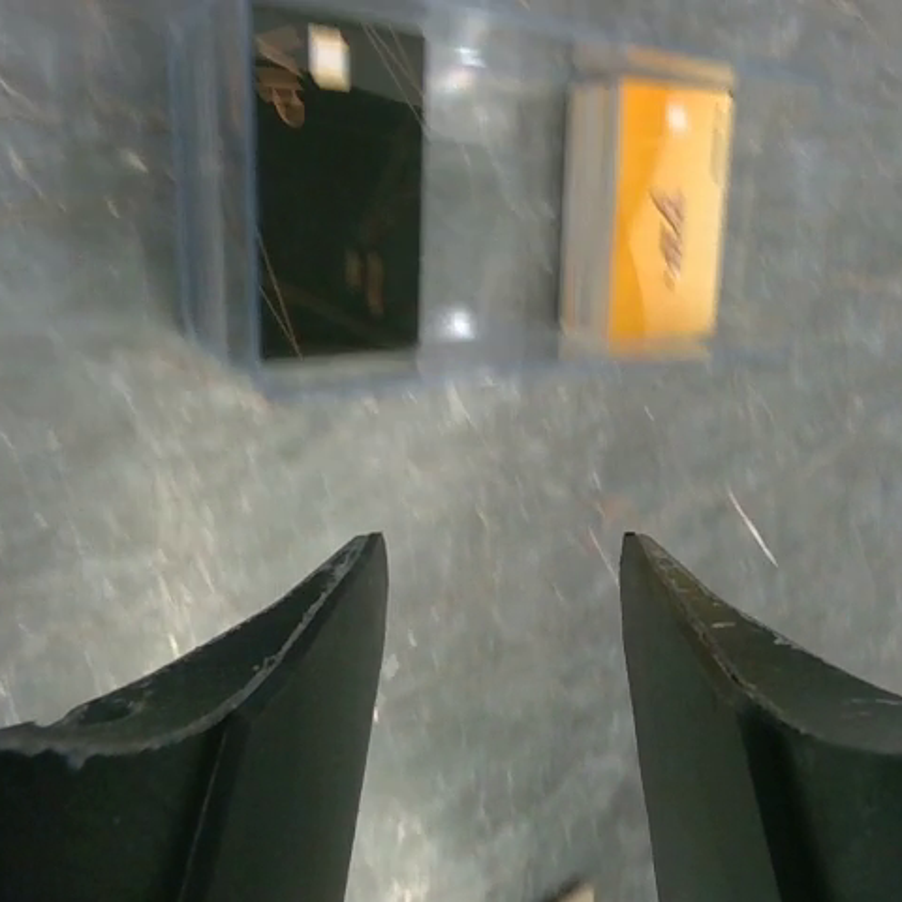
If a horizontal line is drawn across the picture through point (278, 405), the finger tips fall below it.
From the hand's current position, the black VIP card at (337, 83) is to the left.
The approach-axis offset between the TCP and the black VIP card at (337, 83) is 117 mm.
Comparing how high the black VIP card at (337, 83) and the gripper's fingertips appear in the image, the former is higher.
